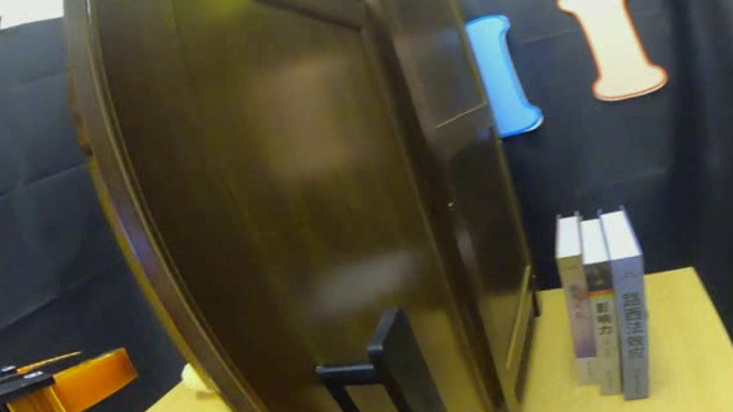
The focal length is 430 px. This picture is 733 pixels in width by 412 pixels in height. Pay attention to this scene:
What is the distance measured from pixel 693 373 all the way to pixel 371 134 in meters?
0.519

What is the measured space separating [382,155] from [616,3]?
0.772 m

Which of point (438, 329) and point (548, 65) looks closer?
point (438, 329)

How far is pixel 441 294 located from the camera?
32.6cm

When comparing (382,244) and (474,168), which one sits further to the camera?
(474,168)

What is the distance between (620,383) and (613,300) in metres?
0.145

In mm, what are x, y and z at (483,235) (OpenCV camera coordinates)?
(126, 36, 439)

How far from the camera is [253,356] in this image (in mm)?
124

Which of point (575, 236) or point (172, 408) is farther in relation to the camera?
point (172, 408)

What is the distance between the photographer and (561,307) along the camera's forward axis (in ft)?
2.188

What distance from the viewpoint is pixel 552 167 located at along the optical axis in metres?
0.805

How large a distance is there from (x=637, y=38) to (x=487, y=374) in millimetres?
796

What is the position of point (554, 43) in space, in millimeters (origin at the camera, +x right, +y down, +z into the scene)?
(373, -392, 743)

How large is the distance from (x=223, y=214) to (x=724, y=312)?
3.500 feet

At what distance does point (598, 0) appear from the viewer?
68.2cm

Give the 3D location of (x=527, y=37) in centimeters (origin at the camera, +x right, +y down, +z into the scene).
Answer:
(31.9, -40.9, 76.2)

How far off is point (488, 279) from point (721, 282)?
72.5 centimetres

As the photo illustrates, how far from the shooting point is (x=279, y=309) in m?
0.145

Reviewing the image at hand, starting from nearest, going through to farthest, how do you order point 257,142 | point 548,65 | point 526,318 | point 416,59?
point 257,142, point 416,59, point 526,318, point 548,65

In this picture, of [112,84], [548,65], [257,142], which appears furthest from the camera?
[548,65]

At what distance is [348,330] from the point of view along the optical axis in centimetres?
18.1

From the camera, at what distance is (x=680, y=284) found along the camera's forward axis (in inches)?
22.84

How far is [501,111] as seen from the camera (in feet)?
2.622
